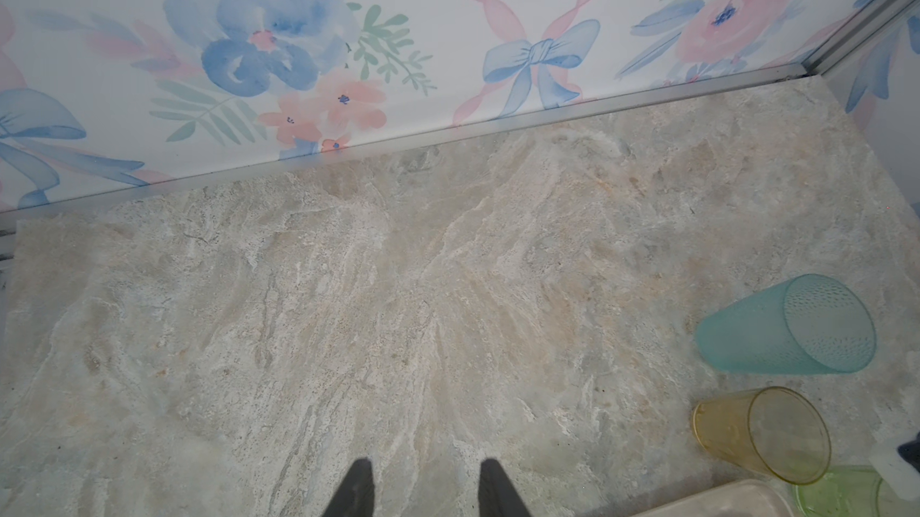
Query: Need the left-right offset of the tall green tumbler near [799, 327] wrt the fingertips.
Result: Roughly 313 mm right.
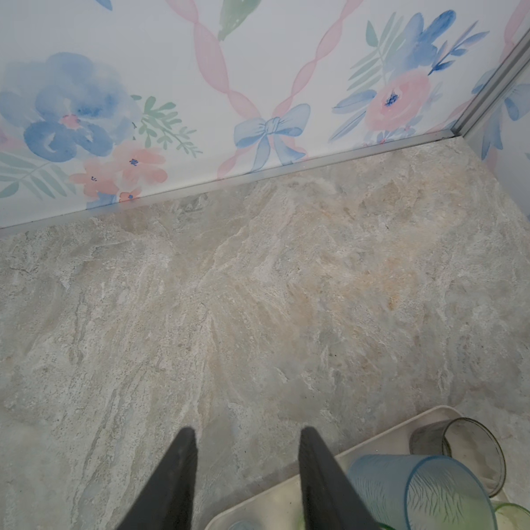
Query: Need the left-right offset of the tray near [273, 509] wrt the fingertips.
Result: Roughly 26 mm right.
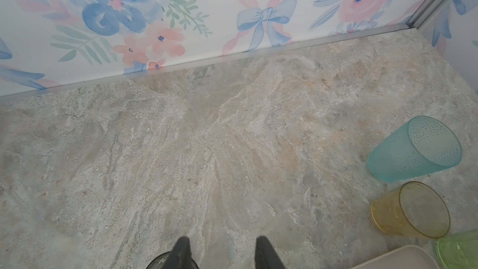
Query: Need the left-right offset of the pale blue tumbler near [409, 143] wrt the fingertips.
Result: Roughly 277 mm right.
